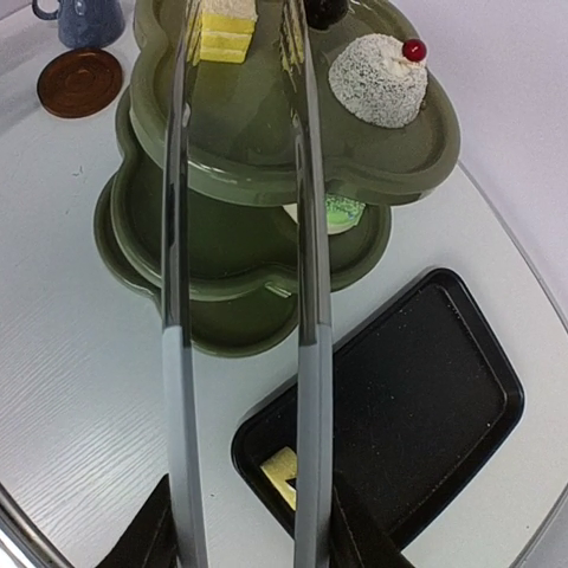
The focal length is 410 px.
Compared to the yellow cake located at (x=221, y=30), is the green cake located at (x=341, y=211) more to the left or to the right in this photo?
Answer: Right.
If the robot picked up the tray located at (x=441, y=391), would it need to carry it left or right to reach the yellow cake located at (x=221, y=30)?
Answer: Left.
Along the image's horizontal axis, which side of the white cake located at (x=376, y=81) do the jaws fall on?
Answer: Left.
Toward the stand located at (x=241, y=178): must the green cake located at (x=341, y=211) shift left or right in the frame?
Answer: Left.
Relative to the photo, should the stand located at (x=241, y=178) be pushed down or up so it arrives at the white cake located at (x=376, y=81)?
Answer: Up.
